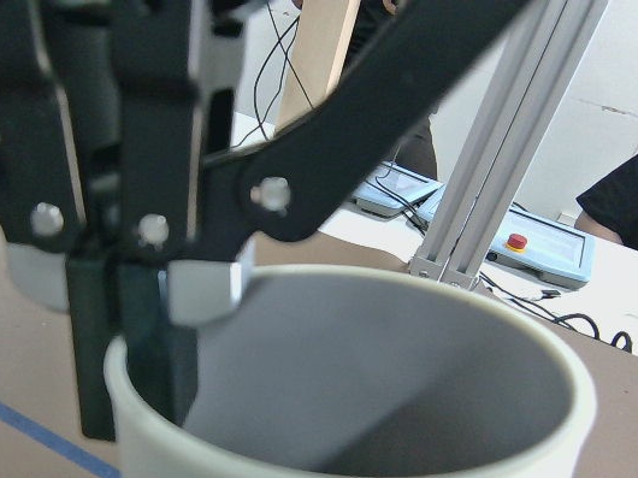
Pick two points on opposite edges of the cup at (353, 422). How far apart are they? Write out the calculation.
Real size: about 7.6 cm
Opposite edges: (116, 422), (591, 422)
Size in pixels = 591 - 116 = 475 px
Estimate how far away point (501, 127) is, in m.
0.493
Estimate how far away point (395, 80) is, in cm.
7.0
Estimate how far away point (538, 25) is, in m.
0.453
